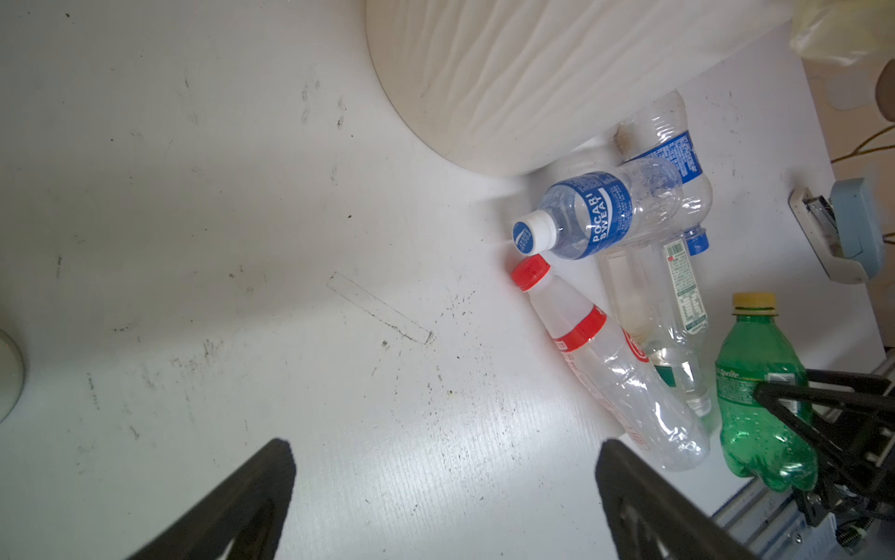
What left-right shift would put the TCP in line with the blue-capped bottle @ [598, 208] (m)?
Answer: right 0.114m
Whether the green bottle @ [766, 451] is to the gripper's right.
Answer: yep
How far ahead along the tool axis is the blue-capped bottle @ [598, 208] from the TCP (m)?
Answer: about 0.170m
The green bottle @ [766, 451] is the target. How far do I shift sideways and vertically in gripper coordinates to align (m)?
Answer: right 0.281m; down 0.162m
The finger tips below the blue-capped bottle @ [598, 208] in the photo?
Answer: yep
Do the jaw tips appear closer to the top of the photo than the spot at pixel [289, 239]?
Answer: nope
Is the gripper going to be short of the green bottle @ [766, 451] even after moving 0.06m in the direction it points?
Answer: yep
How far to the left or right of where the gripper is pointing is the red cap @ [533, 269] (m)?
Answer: right 0.070m
